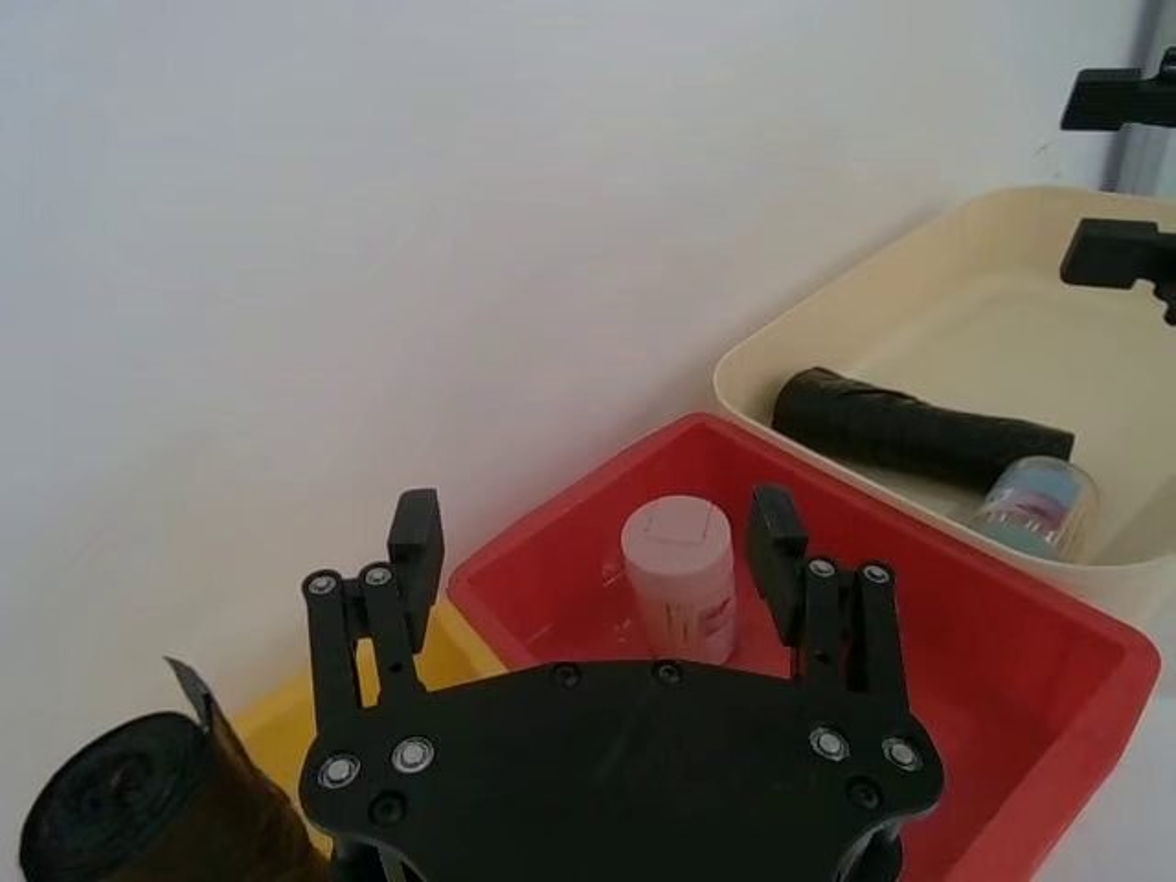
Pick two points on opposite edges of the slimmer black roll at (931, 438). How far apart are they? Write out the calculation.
Physical size ≈ 13.4 cm
Edges: (778, 399), (1015, 460)
Size in the image = √((1015 − 778)² + (460 − 399)²) = 245 px
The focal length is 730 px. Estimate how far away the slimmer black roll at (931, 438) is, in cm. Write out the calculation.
Distance = focal length × physical size ÷ size in the image = 730 × 13.4 ÷ 245 = 39.9 cm
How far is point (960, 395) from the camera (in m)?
0.473
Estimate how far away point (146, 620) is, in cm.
31.1
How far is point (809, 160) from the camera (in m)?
0.452
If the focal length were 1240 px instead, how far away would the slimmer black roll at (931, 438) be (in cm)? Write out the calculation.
Distance = focal length × physical size ÷ size in the image = 1240 × 13.4 ÷ 245 = 67.8 cm
